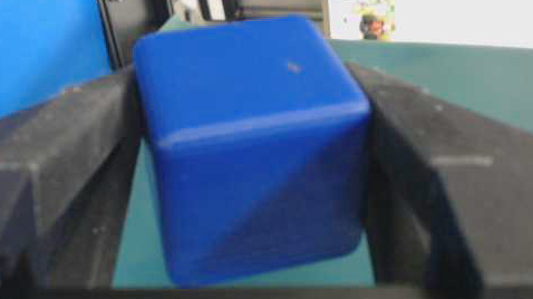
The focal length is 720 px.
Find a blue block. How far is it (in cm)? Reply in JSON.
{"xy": [258, 114], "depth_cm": 12.4}
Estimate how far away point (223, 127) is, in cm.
12.2
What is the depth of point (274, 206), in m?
0.13
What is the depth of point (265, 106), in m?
0.13
